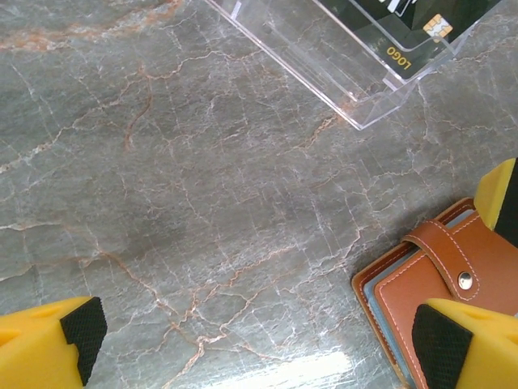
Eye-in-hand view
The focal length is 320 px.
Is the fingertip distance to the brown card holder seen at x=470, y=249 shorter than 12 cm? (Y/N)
N
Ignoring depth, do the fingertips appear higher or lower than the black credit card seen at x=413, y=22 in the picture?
lower
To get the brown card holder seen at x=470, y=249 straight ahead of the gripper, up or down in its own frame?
down
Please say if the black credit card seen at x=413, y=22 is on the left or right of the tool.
right
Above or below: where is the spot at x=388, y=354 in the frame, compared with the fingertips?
below
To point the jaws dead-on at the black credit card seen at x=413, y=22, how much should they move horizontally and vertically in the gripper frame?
right 7.5 cm; up 8.1 cm
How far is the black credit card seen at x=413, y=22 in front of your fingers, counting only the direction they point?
11.0 cm
